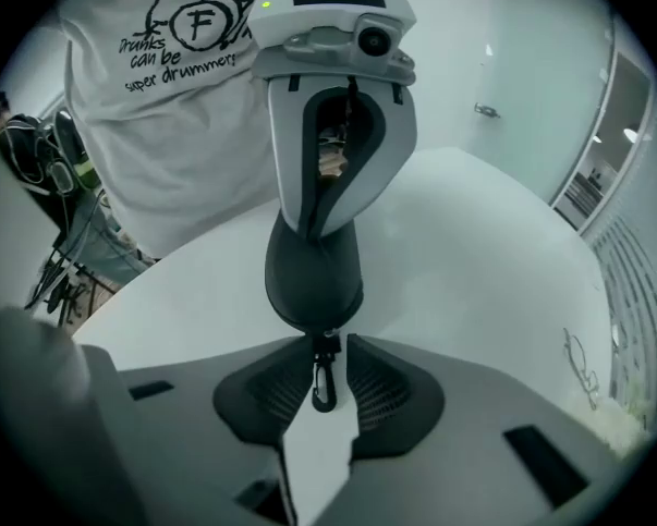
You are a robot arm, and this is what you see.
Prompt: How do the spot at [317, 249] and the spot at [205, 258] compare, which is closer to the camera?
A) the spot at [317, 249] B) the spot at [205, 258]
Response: A) the spot at [317, 249]

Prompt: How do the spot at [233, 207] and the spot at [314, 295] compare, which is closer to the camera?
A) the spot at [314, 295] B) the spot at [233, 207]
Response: A) the spot at [314, 295]

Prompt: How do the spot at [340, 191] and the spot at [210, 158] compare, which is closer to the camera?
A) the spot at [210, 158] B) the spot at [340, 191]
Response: B) the spot at [340, 191]

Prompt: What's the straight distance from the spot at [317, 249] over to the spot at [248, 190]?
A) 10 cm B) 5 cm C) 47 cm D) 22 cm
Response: D) 22 cm

